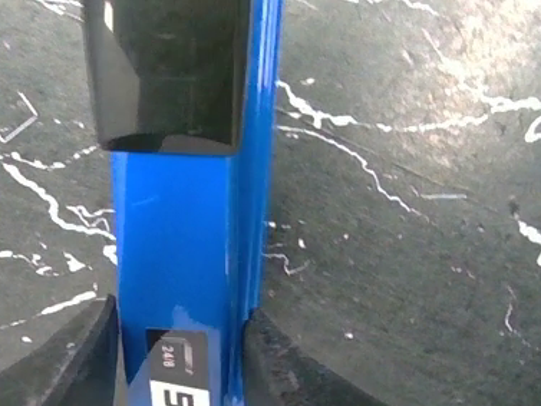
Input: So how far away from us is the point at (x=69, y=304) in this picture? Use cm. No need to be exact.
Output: That's 17 cm.
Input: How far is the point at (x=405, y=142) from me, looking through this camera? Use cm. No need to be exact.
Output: Close to 16 cm.
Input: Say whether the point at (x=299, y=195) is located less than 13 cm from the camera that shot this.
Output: no
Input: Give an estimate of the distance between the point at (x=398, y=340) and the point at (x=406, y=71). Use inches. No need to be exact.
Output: 3 in or so.
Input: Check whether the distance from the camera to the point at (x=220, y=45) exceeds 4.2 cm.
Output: yes
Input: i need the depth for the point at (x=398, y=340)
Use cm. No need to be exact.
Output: Somewhere near 17 cm.
